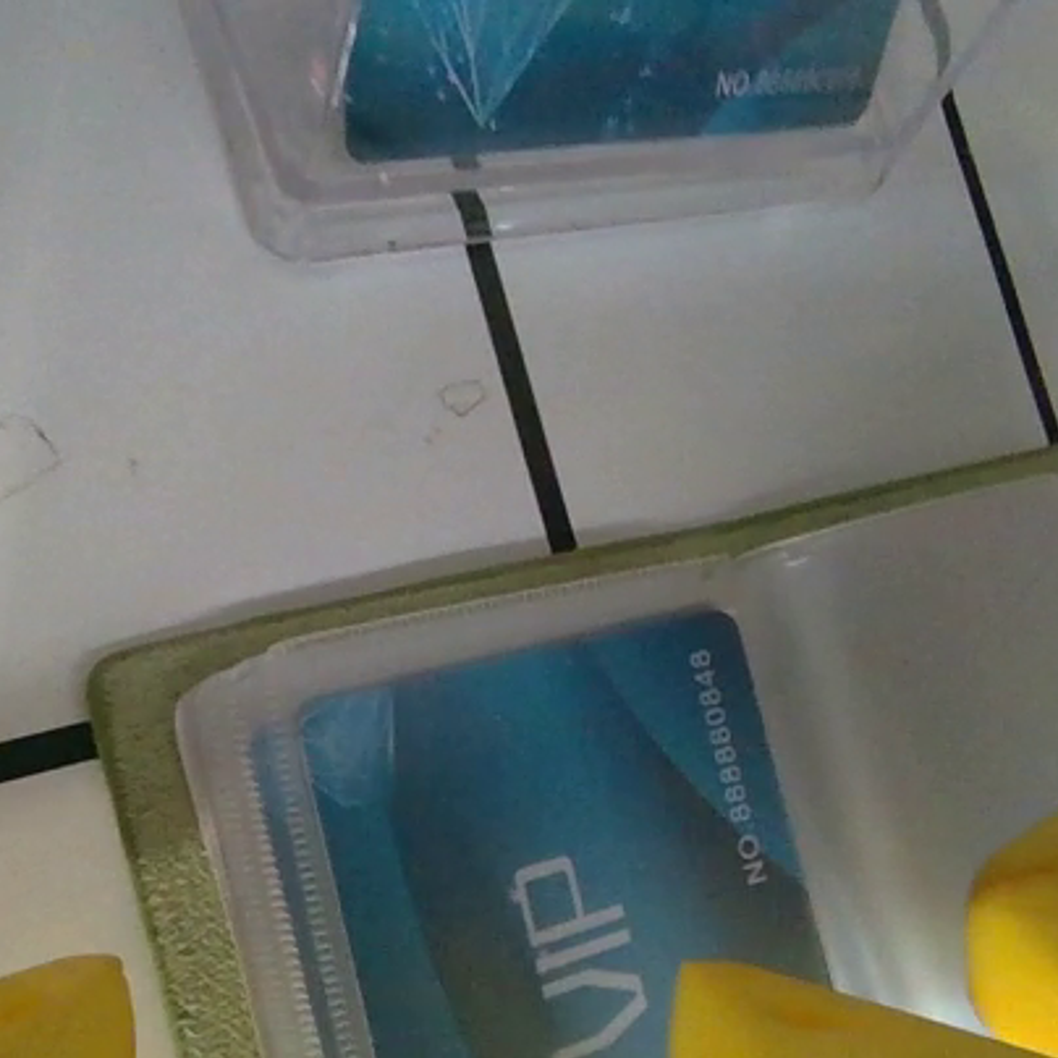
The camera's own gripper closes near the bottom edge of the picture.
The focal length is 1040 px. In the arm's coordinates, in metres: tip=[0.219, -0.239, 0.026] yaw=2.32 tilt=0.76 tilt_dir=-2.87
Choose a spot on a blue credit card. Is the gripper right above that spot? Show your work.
Blue credit card: at (546, 891)
Going straight down, the gripper lands at: (362, 998)
Offset right in the picture ≈ 0.020 m
Offset up in the picture ≈ 0.010 m
Picture right, in the arm's axes = (cos(yaw), sin(yaw)) = (cos(2.32), sin(2.32)) = (-0.681, 0.732)
Picture up, in the arm's axes = (-sin(yaw), cos(yaw)) = (-0.732, -0.681)
Move = offset right × picture right + offset up × picture up = 0.020 × (-0.681, 0.732) + 0.010 × (-0.732, -0.681) = (-0.021, 0.008) m
New position = tip + move = (0.219, -0.239) + (-0.021, 0.008) = (0.198, -0.231) m
Distance to move = √((-0.021)² + 0.008²) = 0.022 m
Lined up (within 0.02 m)? 0.022 ≥ 0.02, so no
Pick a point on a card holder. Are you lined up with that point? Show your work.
Card holder: at (140, 865)
Going straight down, the gripper lands at: (362, 998)
Offset right in the picture ≈ -0.021 m
Offset up in the picture ≈ 0.013 m
Picture right, in the arm's axes = (cos(yaw), sin(yaw)) = (cos(2.32), sin(2.32)) = (-0.681, 0.732)
Picture up, in the arm's axes = (-sin(yaw), cos(yaw)) = (-0.732, -0.681)
Move = offset right × picture right + offset up × picture up = -0.021 × (-0.681, 0.732) + 0.013 × (-0.732, -0.681) = (0.005, -0.024) m
New position = tip + move = (0.219, -0.239) + (0.005, -0.024) = (0.224, -0.263) m
Distance to move = √(0.005² + (-0.024)²) = 0.025 m
Lined up (within 0.02 m)? 0.025 ≥ 0.02, so no
